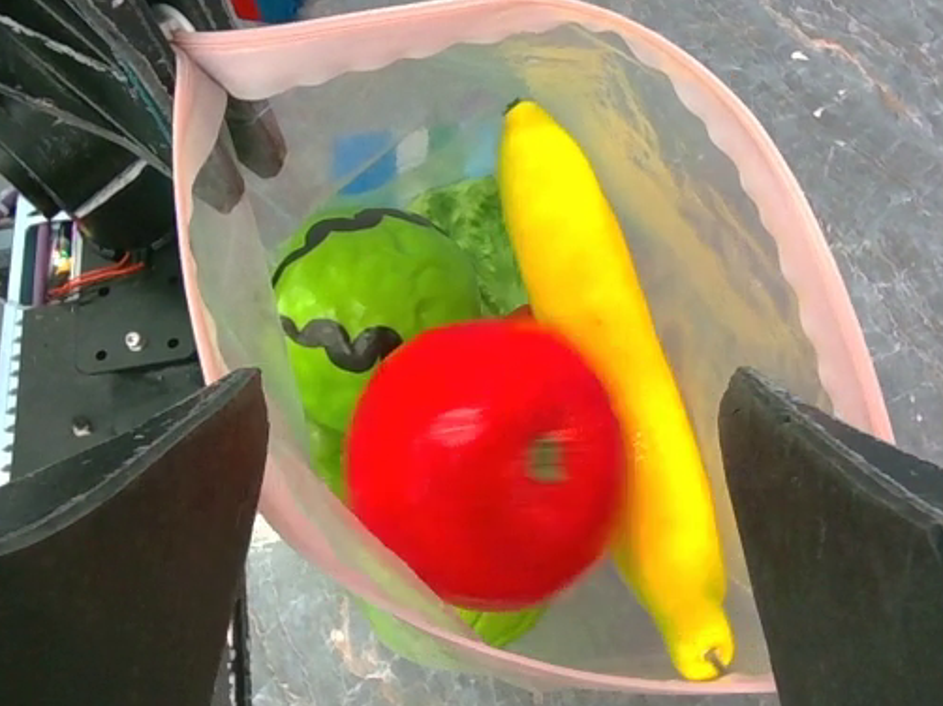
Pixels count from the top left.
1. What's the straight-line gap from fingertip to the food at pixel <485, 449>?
approx. 3.5 centimetres
